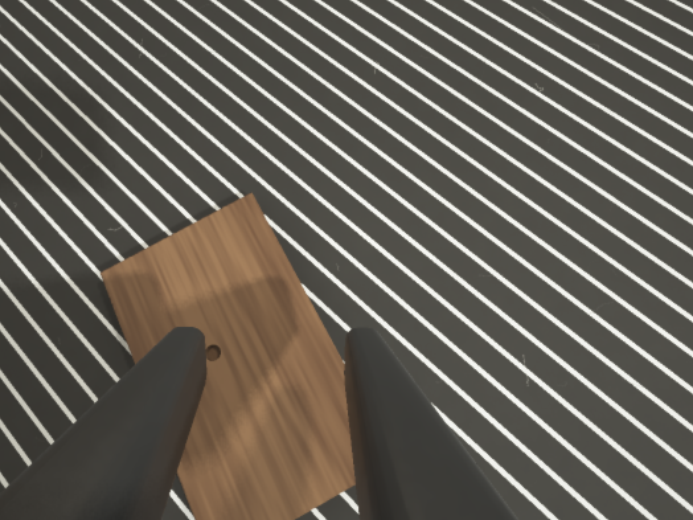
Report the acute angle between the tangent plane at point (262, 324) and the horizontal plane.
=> About 0°
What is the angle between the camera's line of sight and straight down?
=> About 17°
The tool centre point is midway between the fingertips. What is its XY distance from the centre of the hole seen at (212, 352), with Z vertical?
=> About 1.0in
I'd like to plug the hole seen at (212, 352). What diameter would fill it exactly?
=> About 0.2in
